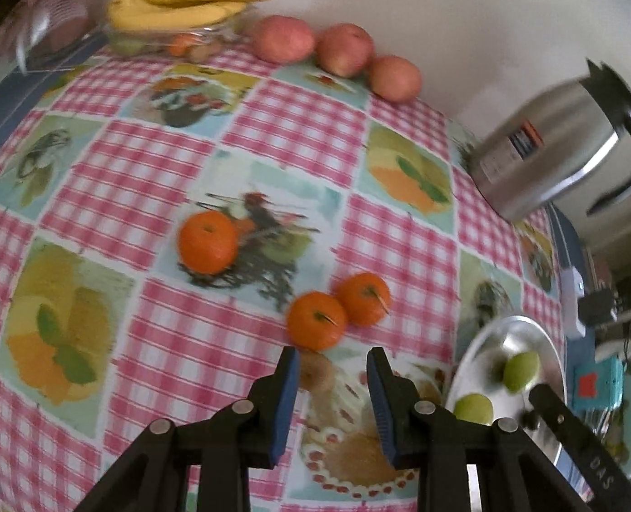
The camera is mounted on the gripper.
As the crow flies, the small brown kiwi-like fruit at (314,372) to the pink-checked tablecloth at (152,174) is 19 centimeters.
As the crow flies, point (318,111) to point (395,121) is 10 centimeters.
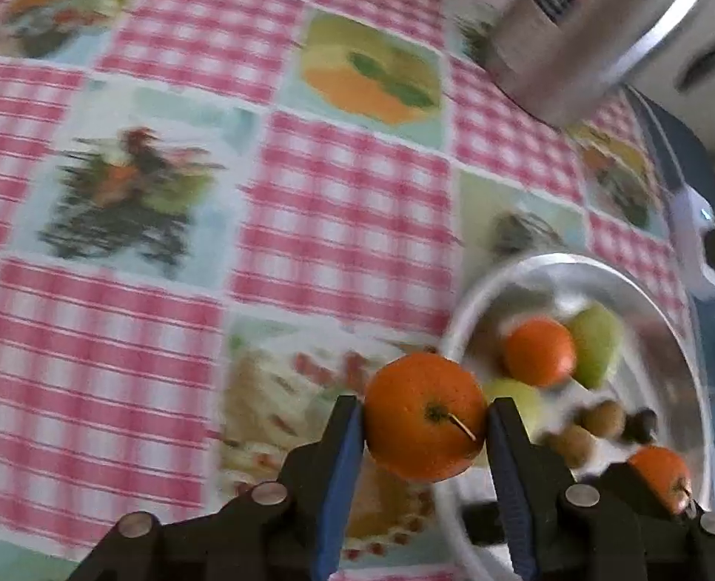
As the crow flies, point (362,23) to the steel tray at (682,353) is 36 centimeters.
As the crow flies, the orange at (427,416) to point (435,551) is 13 centimeters.
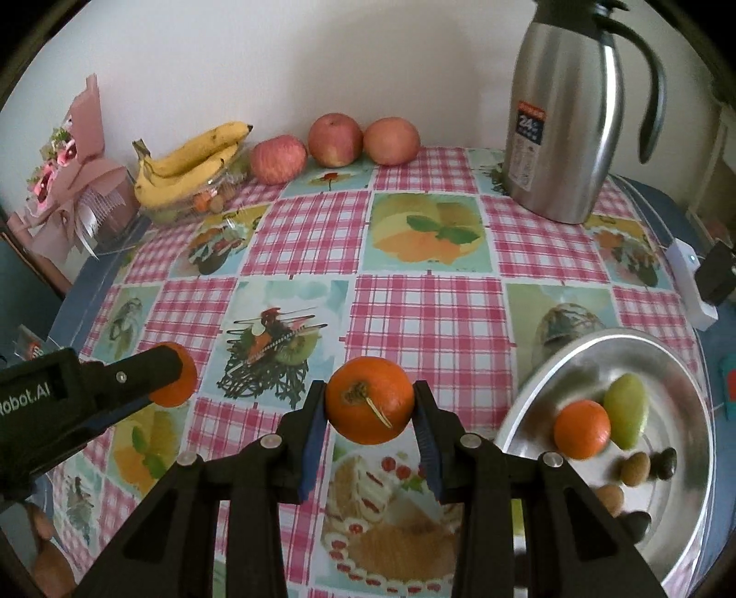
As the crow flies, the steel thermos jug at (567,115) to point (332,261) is 27 centimeters.
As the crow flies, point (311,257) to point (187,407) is 18 centimeters.
